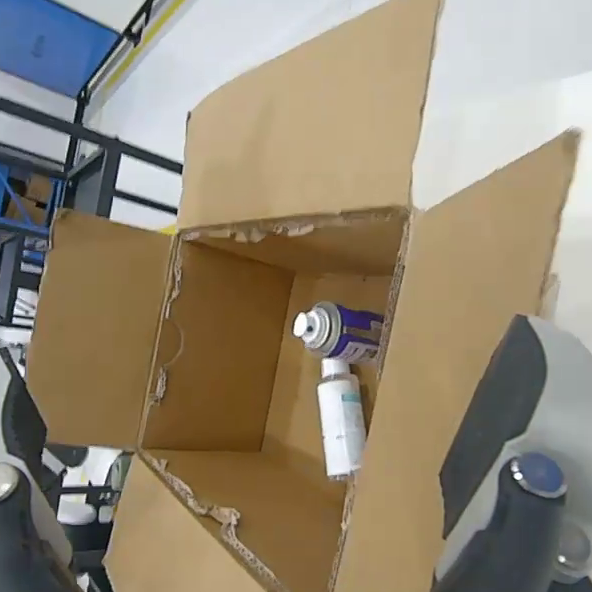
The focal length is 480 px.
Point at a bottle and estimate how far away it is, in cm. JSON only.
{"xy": [340, 389], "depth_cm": 43.4}
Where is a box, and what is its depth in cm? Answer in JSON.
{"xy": [180, 364], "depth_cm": 49.8}
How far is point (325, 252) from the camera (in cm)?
40.5
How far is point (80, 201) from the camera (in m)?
1.019
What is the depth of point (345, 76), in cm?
27.8
